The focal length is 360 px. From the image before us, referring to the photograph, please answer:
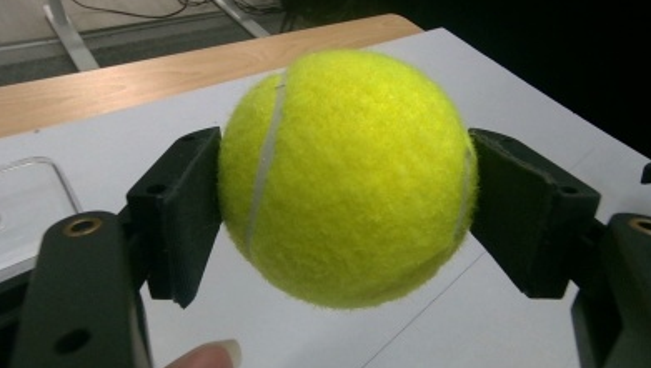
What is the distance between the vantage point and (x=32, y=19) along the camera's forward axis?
4.945ft

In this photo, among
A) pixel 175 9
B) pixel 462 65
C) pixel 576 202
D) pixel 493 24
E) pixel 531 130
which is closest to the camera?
pixel 576 202

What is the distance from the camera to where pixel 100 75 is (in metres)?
0.39

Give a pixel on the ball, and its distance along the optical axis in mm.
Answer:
(345, 177), 74 mm

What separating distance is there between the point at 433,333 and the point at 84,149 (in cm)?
30.8

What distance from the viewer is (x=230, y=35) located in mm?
1811

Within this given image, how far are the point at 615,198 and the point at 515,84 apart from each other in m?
0.22

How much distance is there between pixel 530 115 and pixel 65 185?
530 millimetres

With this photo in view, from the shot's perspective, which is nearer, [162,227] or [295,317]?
[162,227]

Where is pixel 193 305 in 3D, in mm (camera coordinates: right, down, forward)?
(-84, 78, 229)

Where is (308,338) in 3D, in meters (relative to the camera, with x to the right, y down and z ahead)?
(-0.011, 0.100, 0.232)

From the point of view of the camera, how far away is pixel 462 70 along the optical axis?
53.9 centimetres

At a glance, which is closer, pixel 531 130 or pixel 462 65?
pixel 531 130

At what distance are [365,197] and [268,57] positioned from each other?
1.495 ft

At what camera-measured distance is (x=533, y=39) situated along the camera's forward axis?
99.8 cm

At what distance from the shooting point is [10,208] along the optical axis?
0.641ft

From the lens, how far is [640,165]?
0.48 m

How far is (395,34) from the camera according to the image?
623 mm
